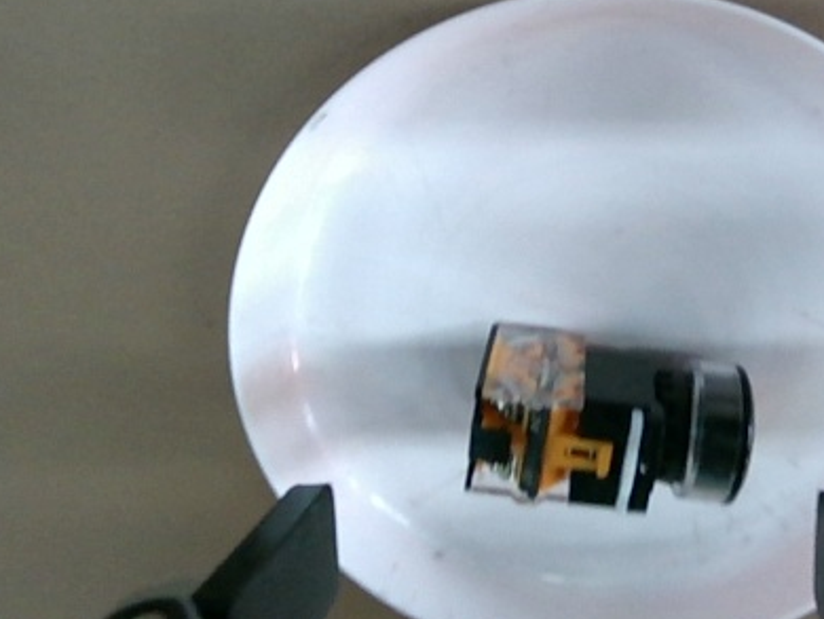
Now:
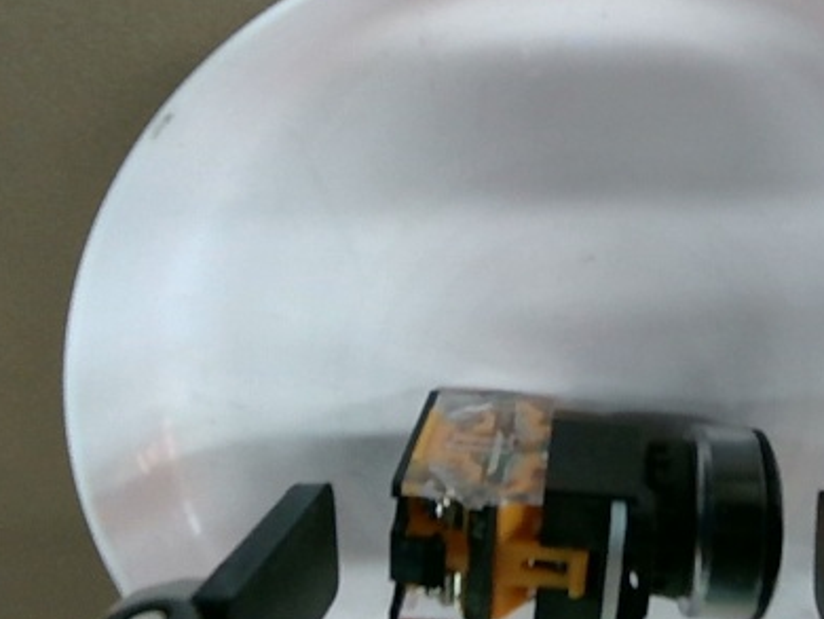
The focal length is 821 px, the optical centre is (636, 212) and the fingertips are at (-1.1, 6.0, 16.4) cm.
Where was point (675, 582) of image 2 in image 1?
[673, 470]
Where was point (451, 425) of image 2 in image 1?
[511, 350]
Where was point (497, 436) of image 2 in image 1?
[545, 360]
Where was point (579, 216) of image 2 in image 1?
[614, 199]
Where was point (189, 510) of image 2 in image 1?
[306, 409]
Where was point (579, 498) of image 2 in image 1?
[608, 406]
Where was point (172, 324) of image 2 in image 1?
[301, 265]
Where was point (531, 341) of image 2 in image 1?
[570, 289]
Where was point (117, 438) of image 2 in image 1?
[259, 348]
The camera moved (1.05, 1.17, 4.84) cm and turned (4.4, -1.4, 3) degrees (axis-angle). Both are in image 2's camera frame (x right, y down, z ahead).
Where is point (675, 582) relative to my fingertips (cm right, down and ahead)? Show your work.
Same point in image 1: (673, 470)
Lens distortion: small
With the camera's turn undone = (673, 470) rotated by (-4.4, 1.4, -3) degrees = (710, 539)
Parallax in y = 539 - 582 = -43 px
Pixels from centre = 539 - 212 = 327 px
Depth = (focal length × move down - pixels from centre × move ahead) / parallax = (821 × 1.17 - 327 × 4.84) / (-43) = (960.57 - 1582.68) / (-43) = -622.11 / (-43) = 14.5 cm
Right of the camera = (x - centre x) × depth / focal length = (675 - 636) × 14.5 / 821 = 0.7 cm
Down from the camera = (y - centre y) × depth / focal length = (582 - 212) × 14.5 / 821 = 6.5 cm
Offset = (right, down, depth) - fingertips = (0.7, 6.5, 14.5) - (-1.1, 6.0, 16.4) = (1.8, 0.5, -1.9) cm
Between the fingers? yes
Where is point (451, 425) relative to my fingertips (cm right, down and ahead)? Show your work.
Same point in image 1: (511, 350)
Lens distortion: small
With the camera's turn undone = (511, 350) rotated by (-4.4, 1.4, -3) degrees = (539, 421)
Parallax in x = 539 - 451 = 88 px
Pixels from centre = 539 - 636 = -97 px
Depth = (focal length × move right - pixels from centre × move ahead) / parallax = (821 × 1.05 - (-97) × 4.84) / 88 = (862.05 - (-469.48)) / 88 = 1331.53 / 88 = 15.1 cm
Right of the camera = (x - centre x) × depth / focal length = (451 - 636) × 15.1 / 821 = -3.4 cm
Down from the camera = (y - centre y) × depth / focal length = (425 - 212) × 15.1 / 821 = 3.9 cm
Offset = (right, down, depth) - fingertips = (-3.4, 3.9, 15.1) - (-1.1, 6.0, 16.4) = (-2.3, -2.1, -1.3) cm
Between the fingers? no
